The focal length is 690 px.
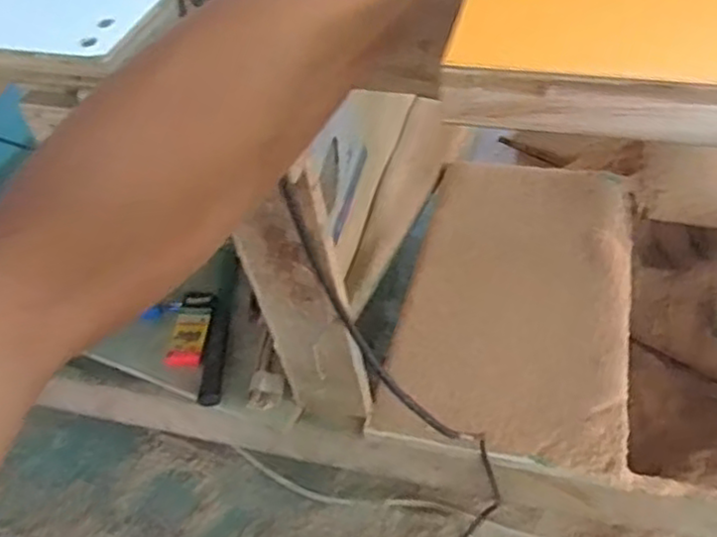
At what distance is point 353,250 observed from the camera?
985 millimetres

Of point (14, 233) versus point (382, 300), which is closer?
point (14, 233)

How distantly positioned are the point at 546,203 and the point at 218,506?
0.611 meters

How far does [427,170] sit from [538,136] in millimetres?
371

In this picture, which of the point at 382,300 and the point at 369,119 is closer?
the point at 369,119

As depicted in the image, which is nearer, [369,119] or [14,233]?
[14,233]

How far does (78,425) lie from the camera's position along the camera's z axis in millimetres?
1155

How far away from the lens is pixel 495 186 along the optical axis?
98.9cm

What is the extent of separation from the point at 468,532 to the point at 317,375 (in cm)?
32.2

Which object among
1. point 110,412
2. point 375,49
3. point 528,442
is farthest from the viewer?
point 110,412

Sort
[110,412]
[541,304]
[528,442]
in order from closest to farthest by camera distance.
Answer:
[528,442]
[541,304]
[110,412]

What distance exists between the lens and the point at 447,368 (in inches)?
32.98

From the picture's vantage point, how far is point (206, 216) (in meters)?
0.269

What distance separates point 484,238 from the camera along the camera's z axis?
935 mm

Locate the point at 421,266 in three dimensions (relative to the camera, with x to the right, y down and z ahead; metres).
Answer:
(0.088, -0.007, 0.929)

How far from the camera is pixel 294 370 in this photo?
0.790 meters

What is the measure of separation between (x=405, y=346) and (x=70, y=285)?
0.634 metres

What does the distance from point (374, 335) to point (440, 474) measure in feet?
1.163

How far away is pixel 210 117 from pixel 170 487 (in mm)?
884

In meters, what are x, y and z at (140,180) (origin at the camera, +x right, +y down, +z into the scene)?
(-0.075, -0.032, 0.248)

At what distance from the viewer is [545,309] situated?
2.804 feet

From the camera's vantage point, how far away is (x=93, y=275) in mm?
255

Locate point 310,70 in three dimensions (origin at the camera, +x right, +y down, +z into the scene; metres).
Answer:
(-0.018, -0.076, 0.258)
